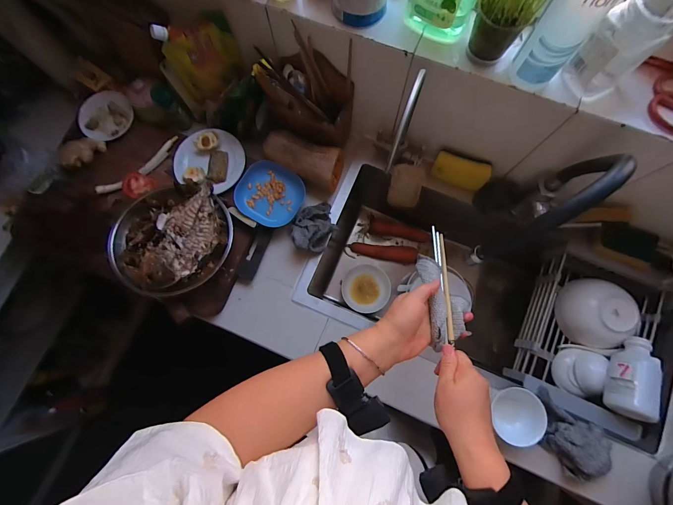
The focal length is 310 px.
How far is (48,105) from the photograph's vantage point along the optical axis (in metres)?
0.752

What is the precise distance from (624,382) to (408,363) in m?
0.394

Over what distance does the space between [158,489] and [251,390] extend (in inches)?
5.73

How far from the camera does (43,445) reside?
3.353ft

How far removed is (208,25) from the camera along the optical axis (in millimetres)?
546

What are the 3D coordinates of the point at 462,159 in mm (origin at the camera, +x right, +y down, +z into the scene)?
(260, -193, 650)

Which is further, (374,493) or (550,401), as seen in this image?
(550,401)

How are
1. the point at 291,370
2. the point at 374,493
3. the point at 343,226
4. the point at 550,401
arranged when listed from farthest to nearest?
the point at 343,226, the point at 550,401, the point at 291,370, the point at 374,493

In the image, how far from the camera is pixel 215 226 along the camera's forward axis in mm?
625

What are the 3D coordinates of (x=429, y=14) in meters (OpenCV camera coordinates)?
(0.136, -0.348, 0.458)

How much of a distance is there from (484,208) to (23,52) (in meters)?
1.013

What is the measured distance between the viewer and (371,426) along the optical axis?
1.154ft

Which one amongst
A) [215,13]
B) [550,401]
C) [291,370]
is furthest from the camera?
[550,401]

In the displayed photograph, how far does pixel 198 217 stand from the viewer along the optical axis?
24.85 inches

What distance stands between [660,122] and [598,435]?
0.525 m

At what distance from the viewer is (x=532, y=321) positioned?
70.4 centimetres

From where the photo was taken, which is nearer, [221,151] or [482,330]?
[221,151]

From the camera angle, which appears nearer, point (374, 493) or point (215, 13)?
point (374, 493)

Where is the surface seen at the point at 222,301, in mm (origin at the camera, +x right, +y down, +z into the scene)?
(-237, 102, 646)

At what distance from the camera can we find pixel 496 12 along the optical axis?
0.407 meters

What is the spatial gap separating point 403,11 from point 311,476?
0.620 metres

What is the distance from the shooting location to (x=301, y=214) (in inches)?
25.90

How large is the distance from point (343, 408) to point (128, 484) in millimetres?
216
